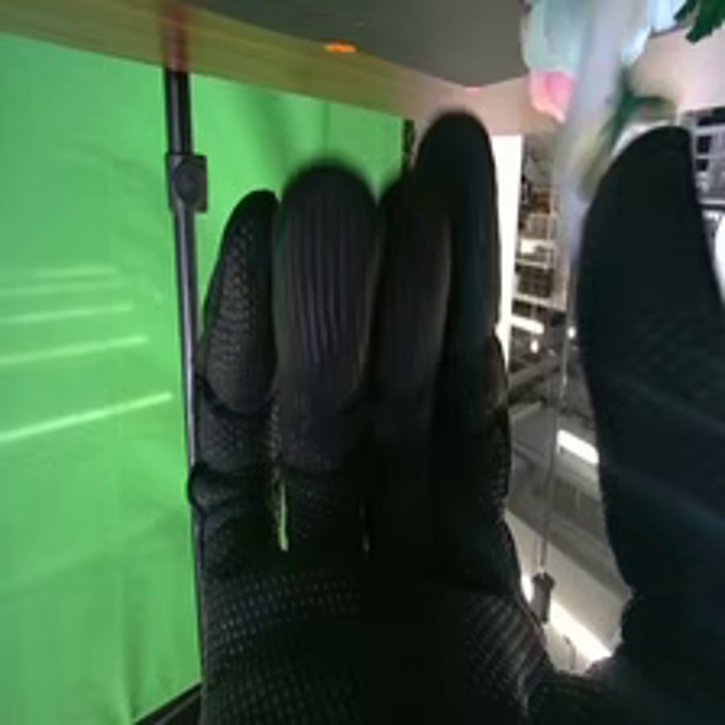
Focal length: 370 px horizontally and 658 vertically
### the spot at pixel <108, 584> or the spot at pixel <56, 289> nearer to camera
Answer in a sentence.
The spot at pixel <56, 289> is closest.

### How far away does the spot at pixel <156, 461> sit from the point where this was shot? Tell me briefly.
Around 1057 mm.

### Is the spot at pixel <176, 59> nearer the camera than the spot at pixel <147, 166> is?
Yes

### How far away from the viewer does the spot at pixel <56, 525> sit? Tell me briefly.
Around 923 mm.

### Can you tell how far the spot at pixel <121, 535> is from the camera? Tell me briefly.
1019 mm, roughly.

